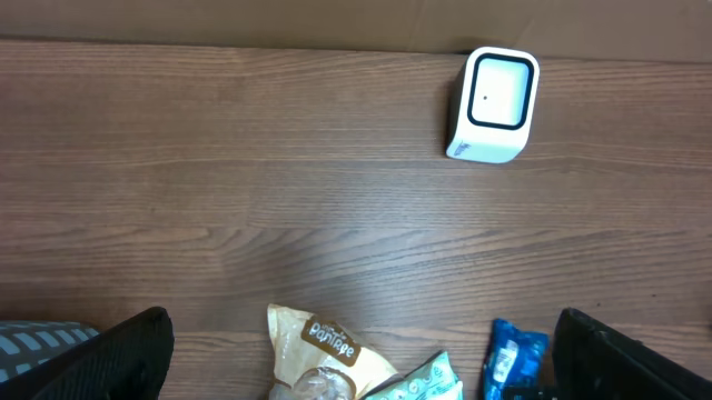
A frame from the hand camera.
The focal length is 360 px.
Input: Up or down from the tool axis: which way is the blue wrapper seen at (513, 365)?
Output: down
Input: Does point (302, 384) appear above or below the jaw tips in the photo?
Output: below
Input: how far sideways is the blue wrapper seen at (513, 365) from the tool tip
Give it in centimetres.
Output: 18.2 cm right
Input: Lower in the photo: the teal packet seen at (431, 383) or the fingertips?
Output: the teal packet seen at (431, 383)
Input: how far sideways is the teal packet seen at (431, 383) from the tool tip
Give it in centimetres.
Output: 8.2 cm right
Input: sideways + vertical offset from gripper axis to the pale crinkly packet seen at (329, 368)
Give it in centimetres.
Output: 3.0 cm left, 25.4 cm down
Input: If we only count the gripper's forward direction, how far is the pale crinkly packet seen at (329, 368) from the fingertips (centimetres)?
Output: 19.4 cm
